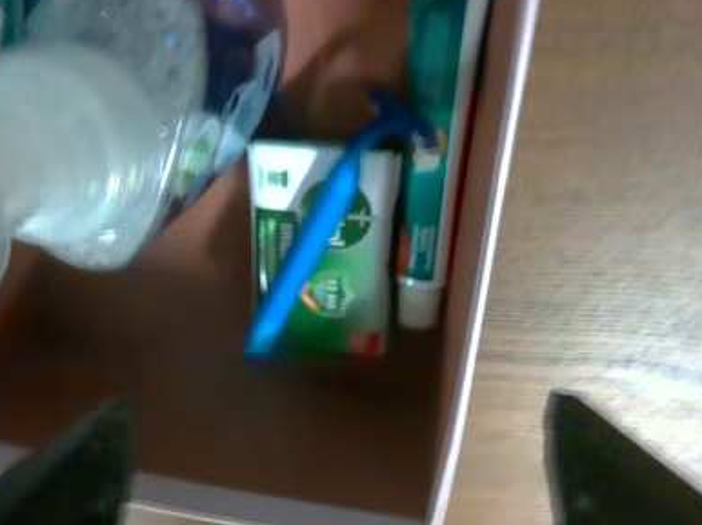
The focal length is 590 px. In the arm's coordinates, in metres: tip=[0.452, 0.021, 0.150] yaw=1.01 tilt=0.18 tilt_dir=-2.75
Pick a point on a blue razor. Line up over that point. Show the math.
Blue razor: pixel (333, 200)
Where the gripper would land: (379, 195)
Error right in the picture ≈ -0.016 m
Error up in the picture ≈ -0.001 m
Picture right, in the arm's axes = (cos(yaw), sin(yaw)) = (cos(1.01), sin(1.01)) = (0.532, 0.847)
Picture up, in the arm's axes = (-sin(yaw), cos(yaw)) = (-0.847, 0.532)
Move = error right × picture right + error up × picture up = -0.016 × (0.532, 0.847) + (-0.001) × (-0.847, 0.532) = (-0.008, -0.014) m
Target = tip + move = (0.452, 0.021) + (-0.008, -0.014) = (0.444, 0.007) m
Length of the move = √((-0.008)² + (-0.014)²) = 0.016 m
Lined up already (within 0.02 m)? 0.016 < 0.02, so yes
